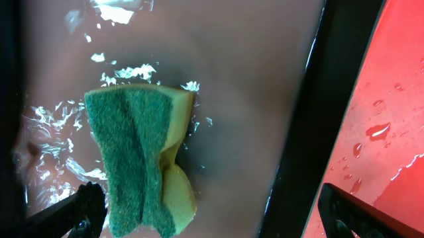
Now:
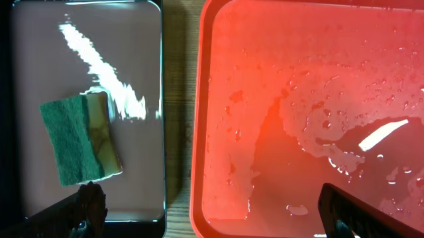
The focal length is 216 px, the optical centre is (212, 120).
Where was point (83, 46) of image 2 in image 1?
out of view
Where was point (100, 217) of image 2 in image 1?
on the gripper
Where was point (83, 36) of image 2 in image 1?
out of view
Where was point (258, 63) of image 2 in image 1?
out of view
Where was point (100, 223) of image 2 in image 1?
on the gripper
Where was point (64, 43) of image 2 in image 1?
out of view
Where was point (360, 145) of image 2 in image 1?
out of view
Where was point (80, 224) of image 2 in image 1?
on the gripper
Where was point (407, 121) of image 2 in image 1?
out of view
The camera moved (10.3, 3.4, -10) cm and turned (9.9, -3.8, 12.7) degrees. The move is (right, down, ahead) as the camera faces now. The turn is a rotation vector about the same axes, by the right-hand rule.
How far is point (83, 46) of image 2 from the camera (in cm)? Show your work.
In image 1: out of view, so can't triangulate
Estimated depth ≈ 23.6 cm
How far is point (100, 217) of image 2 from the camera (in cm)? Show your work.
In image 1: it moves with the camera, so can't triangulate
Estimated depth ≈ 9.1 cm
